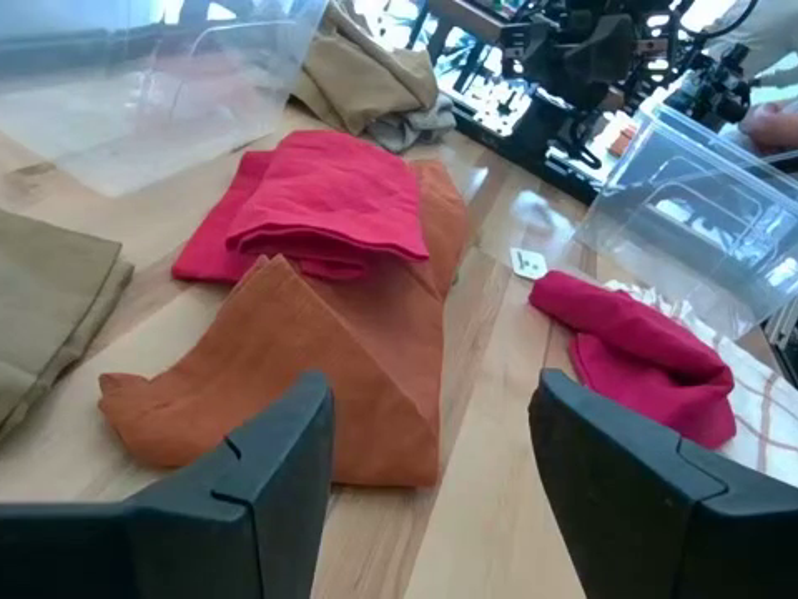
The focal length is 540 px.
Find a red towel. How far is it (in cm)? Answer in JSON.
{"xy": [318, 205], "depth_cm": 32.6}
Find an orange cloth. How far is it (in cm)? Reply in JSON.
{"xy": [378, 313], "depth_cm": 31.1}
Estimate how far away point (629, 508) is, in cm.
7.1
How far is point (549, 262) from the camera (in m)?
0.538
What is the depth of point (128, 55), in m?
0.309
